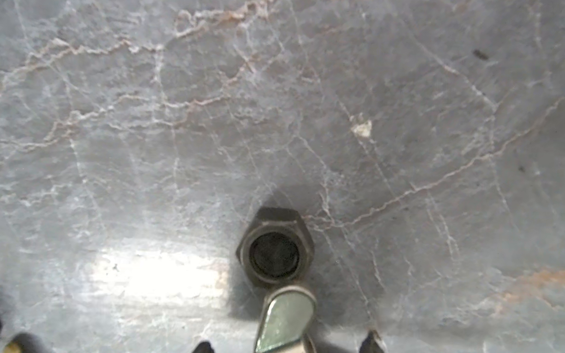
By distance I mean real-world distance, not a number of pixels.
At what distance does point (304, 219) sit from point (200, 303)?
47 mm

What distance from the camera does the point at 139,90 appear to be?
0.309 feet

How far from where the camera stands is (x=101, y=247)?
106 millimetres

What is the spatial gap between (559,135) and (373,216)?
5.7 cm

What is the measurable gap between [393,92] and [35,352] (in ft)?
0.503

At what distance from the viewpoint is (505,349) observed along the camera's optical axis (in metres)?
0.106

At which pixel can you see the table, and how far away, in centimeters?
[502,157], 9.2 centimeters

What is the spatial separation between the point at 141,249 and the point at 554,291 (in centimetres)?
13.6

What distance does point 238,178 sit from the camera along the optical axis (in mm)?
98

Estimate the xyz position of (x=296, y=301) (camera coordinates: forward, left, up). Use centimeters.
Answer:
(9.2, -0.4, -3.5)

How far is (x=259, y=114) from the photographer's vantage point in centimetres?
9.4

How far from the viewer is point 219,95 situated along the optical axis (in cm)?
9.3

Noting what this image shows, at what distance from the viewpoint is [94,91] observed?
0.095m

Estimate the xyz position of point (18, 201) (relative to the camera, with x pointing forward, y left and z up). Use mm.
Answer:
(104, 88, -8)

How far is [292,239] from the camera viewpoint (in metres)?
0.089

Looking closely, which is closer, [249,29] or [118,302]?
[249,29]
